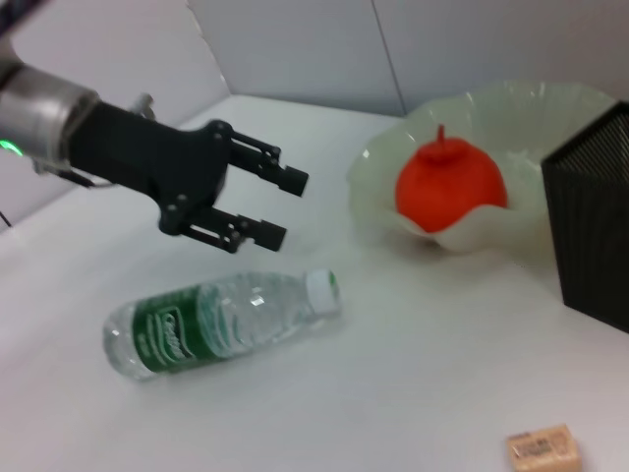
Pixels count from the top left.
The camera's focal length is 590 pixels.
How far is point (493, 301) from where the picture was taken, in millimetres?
410 millimetres
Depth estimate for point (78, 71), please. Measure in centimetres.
86.6 centimetres
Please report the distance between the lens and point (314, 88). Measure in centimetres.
83.3 centimetres
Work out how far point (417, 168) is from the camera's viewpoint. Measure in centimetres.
46.8 centimetres
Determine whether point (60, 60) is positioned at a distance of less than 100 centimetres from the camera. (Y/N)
Y
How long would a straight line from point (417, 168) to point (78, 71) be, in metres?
0.612 metres
